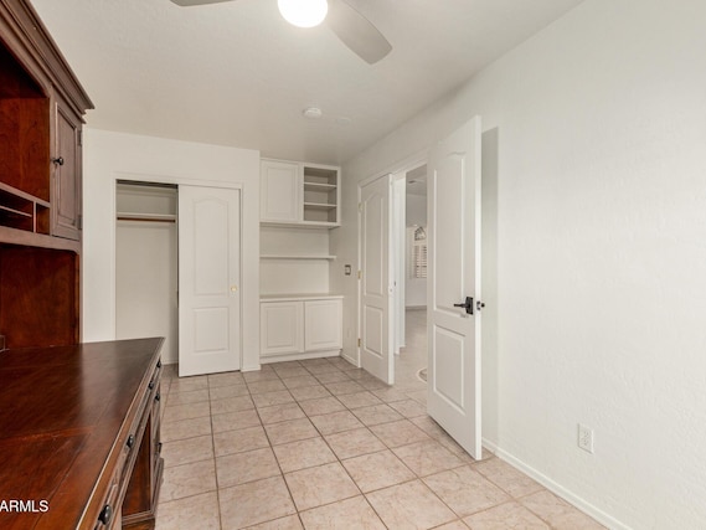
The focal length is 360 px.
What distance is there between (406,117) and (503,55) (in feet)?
3.53

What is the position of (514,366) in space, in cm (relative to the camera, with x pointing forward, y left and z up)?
(214, -97, -61)

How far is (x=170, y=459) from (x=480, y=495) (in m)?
1.84

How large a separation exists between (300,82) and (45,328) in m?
2.17

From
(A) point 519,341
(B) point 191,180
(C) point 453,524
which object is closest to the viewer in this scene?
(C) point 453,524

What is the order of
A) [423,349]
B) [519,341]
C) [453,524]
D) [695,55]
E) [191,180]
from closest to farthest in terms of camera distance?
[695,55] < [453,524] < [519,341] < [191,180] < [423,349]

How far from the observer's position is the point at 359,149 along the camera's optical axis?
4.05m

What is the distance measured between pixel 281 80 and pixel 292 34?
0.52 metres

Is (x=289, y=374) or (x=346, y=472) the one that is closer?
(x=346, y=472)

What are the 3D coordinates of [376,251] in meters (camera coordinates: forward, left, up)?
(3.77, -0.25, 0.14)

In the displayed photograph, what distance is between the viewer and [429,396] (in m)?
2.82

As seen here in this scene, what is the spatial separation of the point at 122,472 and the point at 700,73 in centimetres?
240

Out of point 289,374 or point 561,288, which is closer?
point 561,288

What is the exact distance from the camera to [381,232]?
12.0 ft

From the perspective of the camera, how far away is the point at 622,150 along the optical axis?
5.25ft

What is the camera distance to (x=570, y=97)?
1.82 m

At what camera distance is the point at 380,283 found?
3710mm

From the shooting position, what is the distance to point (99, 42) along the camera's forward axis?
6.92 ft

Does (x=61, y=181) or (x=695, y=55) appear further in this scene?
(x=61, y=181)

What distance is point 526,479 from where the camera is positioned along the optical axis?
6.62ft

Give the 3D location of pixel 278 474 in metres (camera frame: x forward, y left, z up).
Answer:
(2.10, 0.43, -1.22)

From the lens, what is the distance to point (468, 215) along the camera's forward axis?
2.26 metres

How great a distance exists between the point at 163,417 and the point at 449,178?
112 inches
